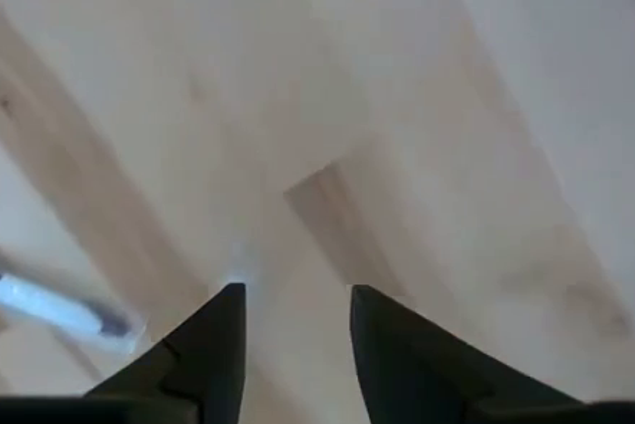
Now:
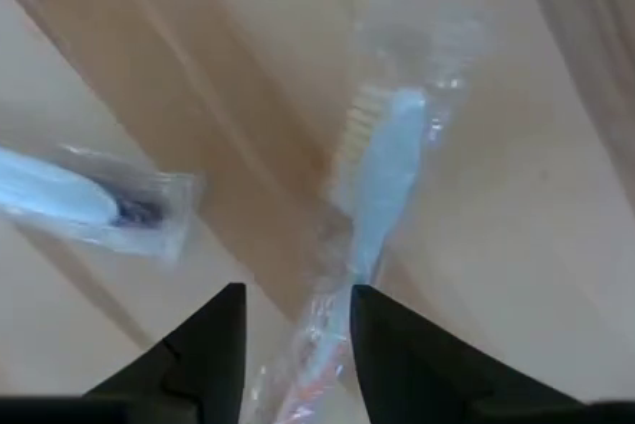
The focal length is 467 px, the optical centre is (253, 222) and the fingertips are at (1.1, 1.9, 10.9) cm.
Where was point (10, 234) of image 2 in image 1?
[47, 335]
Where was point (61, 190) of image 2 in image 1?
[75, 313]
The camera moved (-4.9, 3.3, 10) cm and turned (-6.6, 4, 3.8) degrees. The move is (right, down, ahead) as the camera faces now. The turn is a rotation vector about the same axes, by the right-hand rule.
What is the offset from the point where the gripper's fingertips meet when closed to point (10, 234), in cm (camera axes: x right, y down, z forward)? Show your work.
Match in image 1: (47, 335)
Lens distortion: small
With the camera's turn undone = (47, 335) rotated by (6.6, -4, -3.8) degrees = (18, 297)
Parallax in y = 297 − 234 = 63 px
Pixels from centre = 297 − 222 = 75 px
Depth = (focal length × move down − pixels from centre × move ahead) ÷ parallax = (467 × 3.3 − 75 × 10) ÷ 63 = (1541.1 − 750) ÷ 63 = 791.1 ÷ 63 = 12.6 cm
Right of the camera = (x − centre x) × depth ÷ focal length = (10 − 253) × 12.6 ÷ 467 = -6.6 cm
Down from the camera = (y − centre y) × depth ÷ focal length = (234 − 222) × 12.6 ÷ 467 = 0.3 cm
Offset = (right, down, depth) − fingertips = (-6.6, 0.3, 12.6) − (1.1, 1.9, 10.9) = (-7.7, -1.6, 1.7) cm
Is that point where the fingertips would close? no
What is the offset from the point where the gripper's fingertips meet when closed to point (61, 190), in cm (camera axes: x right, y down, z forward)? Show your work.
Match in image 1: (75, 313)
Lens distortion: small
With the camera's turn undone = (75, 313) rotated by (6.6, -4, -3.8) degrees = (45, 273)
Parallax in y = 273 − 190 = 83 px
Pixels from centre = 273 − 222 = 51 px
Depth = (focal length × move down − pixels from centre × move ahead) ÷ parallax = (467 × 3.3 − 51 × 10) ÷ 83 = (1541.1 − 510) ÷ 83 = 1031.1 ÷ 83 = 12.4 cm
Right of the camera = (x − centre x) × depth ÷ focal length = (61 − 253) × 12.4 ÷ 467 = -5.1 cm
Down from the camera = (y − centre y) × depth ÷ focal length = (190 − 222) × 12.4 ÷ 467 = -0.8 cm
Offset = (right, down, depth) − fingertips = (-5.1, -0.8, 12.4) − (1.1, 1.9, 10.9) = (-6.2, -2.7, 1.5) cm
Is that point where the fingertips would close? no
